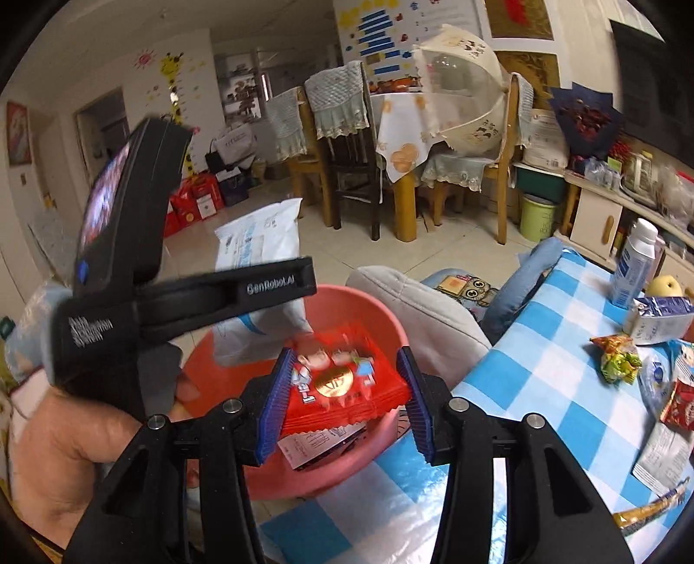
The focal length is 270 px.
Q1. checking depth order, the spot at pixel (444, 253) or the spot at pixel (231, 178) nearer the camera?
A1. the spot at pixel (444, 253)

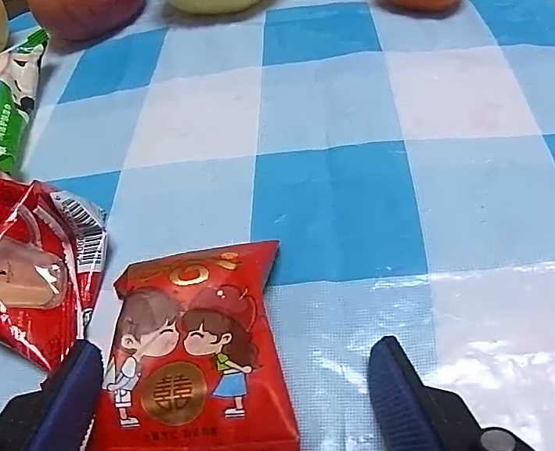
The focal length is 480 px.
Q2. checking depth order, the spot at pixel (15, 436) or the spot at pixel (398, 445) nearer the camera?
A2. the spot at pixel (15, 436)

